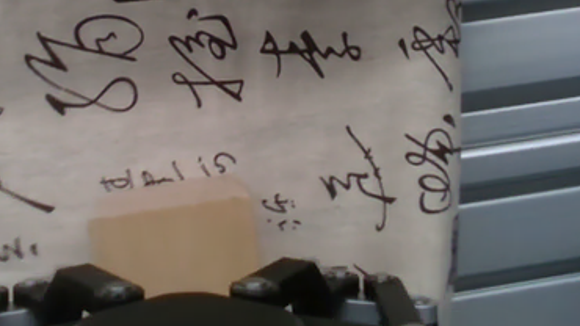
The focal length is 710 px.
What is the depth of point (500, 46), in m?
0.32
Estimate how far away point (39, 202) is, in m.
0.30
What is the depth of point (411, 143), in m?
0.30
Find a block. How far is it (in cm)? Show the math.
Position in the image: (171, 229)
Endpoints: (92, 252), (255, 230)
Apparent size = sqrt((255 - 92)^2 + (252 - 230)^2) = 164 px
Real size: about 5.8 cm
Distance from the camera = focal length * real size / apparent size = 710 * 5.8 / 164 = 25.1 cm
